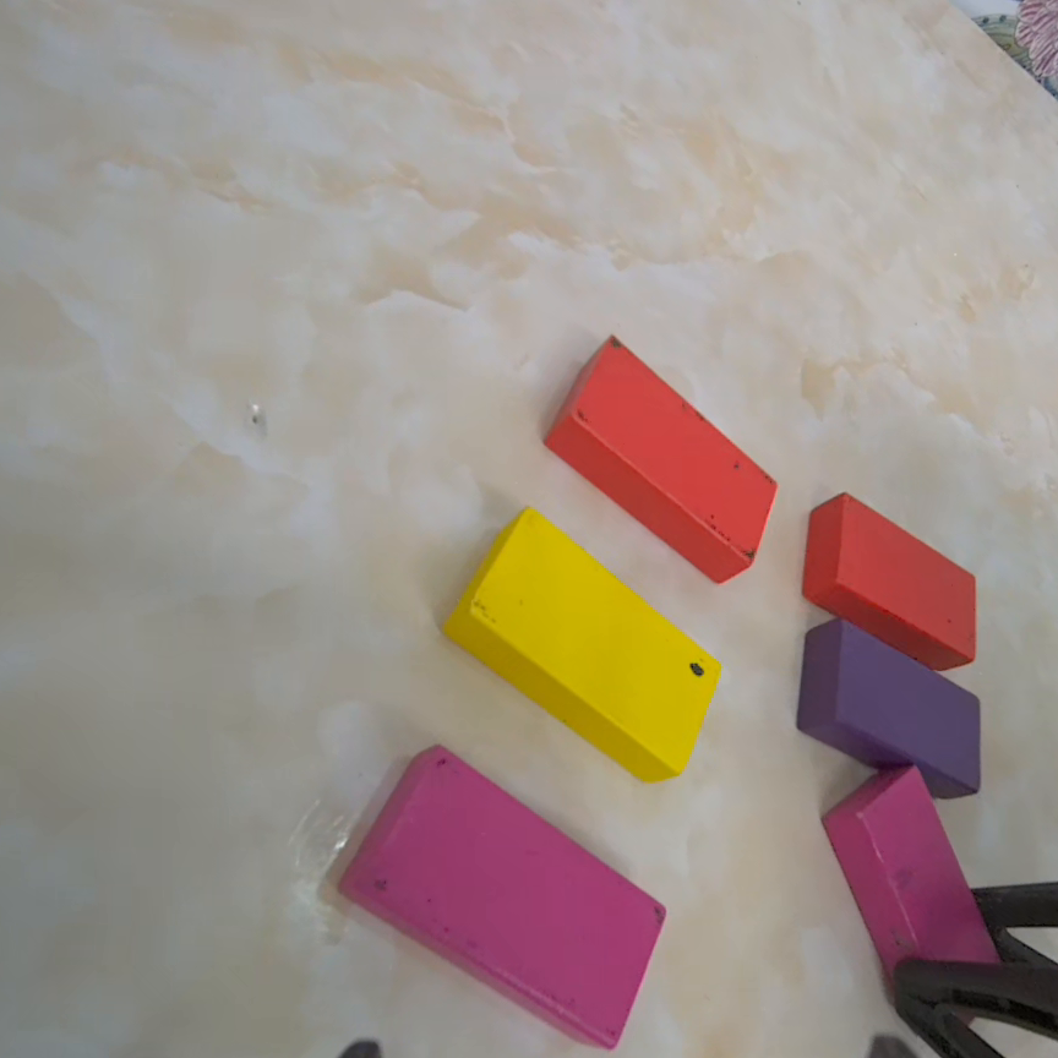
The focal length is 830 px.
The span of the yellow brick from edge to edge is three centimetres.
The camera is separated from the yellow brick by eighteen centimetres.
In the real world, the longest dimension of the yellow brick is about six centimetres.
